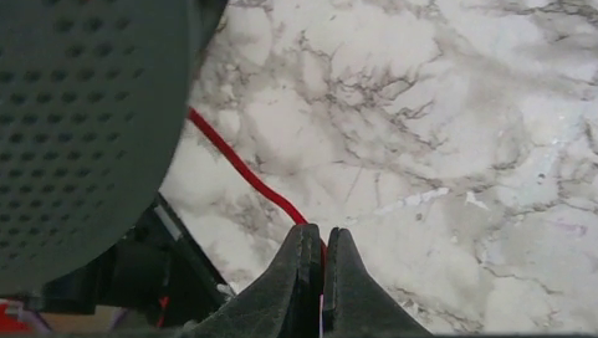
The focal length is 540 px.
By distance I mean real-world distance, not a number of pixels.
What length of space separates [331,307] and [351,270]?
20 mm

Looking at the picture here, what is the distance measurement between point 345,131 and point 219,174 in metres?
0.158

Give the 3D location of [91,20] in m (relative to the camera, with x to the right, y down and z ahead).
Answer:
(-0.031, -0.022, 0.083)

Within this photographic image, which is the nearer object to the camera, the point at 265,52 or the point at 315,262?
the point at 315,262

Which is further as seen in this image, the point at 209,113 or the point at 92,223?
the point at 209,113

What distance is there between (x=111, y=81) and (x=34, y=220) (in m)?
0.044

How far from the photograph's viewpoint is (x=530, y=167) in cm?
30.5

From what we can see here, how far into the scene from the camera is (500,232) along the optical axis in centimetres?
30.8

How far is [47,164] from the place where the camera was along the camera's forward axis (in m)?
0.103

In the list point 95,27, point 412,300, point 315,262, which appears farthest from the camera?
point 412,300

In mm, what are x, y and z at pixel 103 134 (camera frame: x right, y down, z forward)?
(-34, -6, 98)

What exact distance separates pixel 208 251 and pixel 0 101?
1.384 feet

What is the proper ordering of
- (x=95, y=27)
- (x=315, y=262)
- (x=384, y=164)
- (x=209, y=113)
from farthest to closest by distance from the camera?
(x=209, y=113) → (x=384, y=164) → (x=315, y=262) → (x=95, y=27)

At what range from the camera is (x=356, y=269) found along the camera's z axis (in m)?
0.107

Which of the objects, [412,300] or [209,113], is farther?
[209,113]

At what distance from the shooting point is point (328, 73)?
1.485 feet

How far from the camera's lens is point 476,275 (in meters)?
0.311

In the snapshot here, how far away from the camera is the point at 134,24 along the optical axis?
0.083 m

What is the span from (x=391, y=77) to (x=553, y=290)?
19.4 cm

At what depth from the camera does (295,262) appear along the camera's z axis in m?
0.112

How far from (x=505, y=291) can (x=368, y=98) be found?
18.1 centimetres

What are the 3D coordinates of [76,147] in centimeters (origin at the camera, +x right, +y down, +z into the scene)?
(-4.0, -0.4, 10.0)

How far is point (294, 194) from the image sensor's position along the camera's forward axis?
44.4 cm
